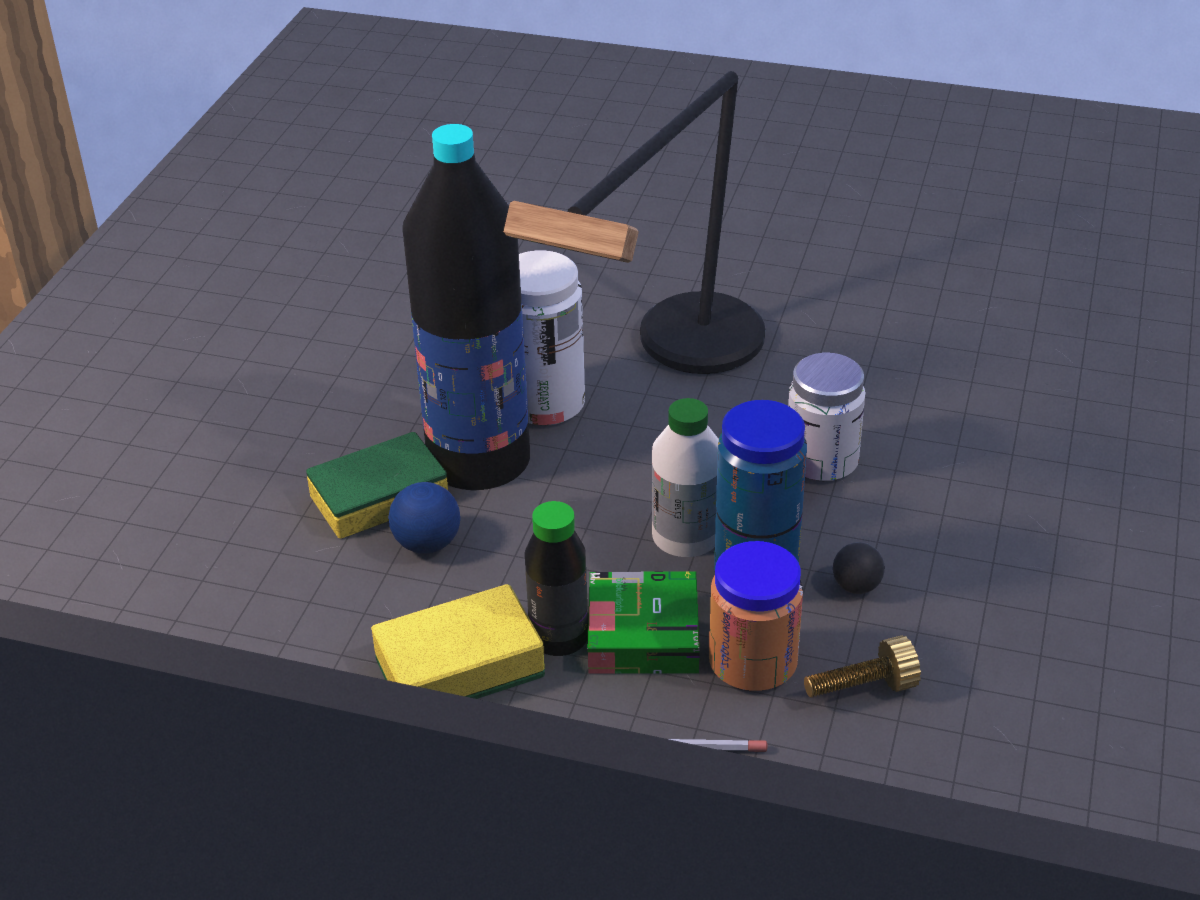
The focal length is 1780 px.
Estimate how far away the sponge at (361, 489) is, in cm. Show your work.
True size ≈ 10.4 cm
Edges: (317, 506), (437, 461)
Size in pixels = √((437 − 317)² + (506 − 461)²) = 128 px
Depth = focal length × true size / size in pixels = 1780 × 10.4 / 128 = 144.6 cm
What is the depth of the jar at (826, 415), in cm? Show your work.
True size ≈ 10.5 cm
Edges: (826, 353), (826, 480)
Size in pixels = 480 − 353 = 127 px
Depth = focal length × true size / size in pixels = 1780 × 10.5 / 127 = 147.2 cm
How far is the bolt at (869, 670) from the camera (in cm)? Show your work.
True size ≈ 8.3 cm
Edges: (805, 686), (917, 659)
Size in pixels = √((917 − 805)² + (686 − 659)²) = 115 px
Depth = focal length × true size / size in pixels = 1780 × 8.3 / 115 = 128.5 cm
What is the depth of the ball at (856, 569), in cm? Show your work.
True size ≈ 3.8 cm
Edges: (841, 586), (876, 550)
Size in pixels = √((876 − 841)² + (586 − 550)²) = 50 px
Depth = focal length × true size / size in pixels = 1780 × 3.8 / 50 = 135.3 cm
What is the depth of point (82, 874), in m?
0.847
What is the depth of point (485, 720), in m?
0.704
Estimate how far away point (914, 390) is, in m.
1.575
